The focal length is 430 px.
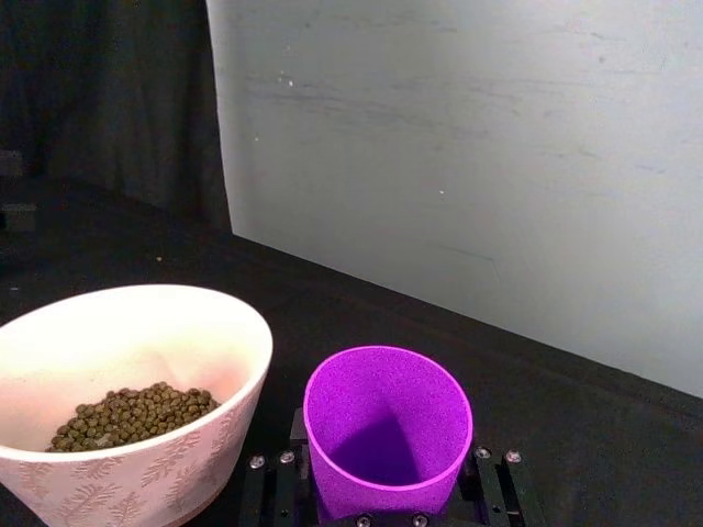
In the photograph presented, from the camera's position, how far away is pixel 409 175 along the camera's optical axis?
728 millimetres

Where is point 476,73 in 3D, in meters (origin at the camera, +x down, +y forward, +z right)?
(-0.277, 0.622, 0.182)

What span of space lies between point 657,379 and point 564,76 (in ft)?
1.476

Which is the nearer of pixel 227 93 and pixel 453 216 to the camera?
pixel 453 216

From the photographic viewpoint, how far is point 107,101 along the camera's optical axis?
788 millimetres

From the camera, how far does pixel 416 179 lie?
722mm

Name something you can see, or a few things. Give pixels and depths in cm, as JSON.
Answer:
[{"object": "cup", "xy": [383, 422], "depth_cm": 16.5}, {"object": "bowl", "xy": [165, 467], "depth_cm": 16.4}]

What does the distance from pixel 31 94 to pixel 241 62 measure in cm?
36.5

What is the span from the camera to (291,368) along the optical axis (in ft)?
1.076

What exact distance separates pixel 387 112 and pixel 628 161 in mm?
359

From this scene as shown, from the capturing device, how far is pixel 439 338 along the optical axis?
0.370 meters

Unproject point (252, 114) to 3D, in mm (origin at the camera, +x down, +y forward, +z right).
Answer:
(-302, 870, -199)

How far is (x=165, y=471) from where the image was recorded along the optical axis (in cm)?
16.6

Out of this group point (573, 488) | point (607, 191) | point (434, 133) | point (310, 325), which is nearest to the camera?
point (573, 488)

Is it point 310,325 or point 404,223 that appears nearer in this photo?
point 310,325

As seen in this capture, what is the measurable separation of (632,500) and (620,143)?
46.7 cm

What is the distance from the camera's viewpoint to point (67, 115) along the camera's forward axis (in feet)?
2.530

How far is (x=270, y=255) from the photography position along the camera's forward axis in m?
0.507
